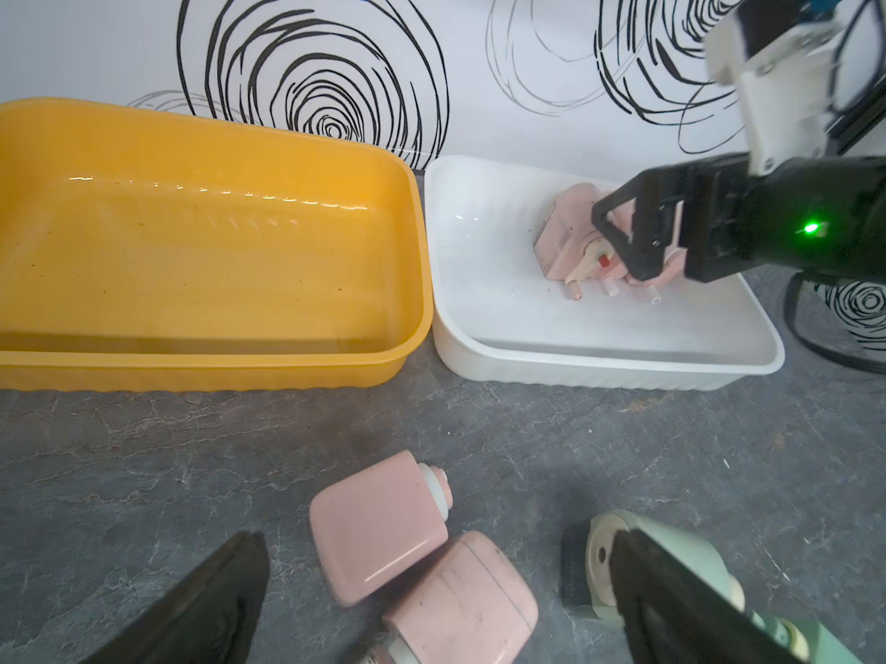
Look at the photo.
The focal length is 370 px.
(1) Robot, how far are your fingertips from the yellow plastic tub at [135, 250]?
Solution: About 38.4 centimeters.
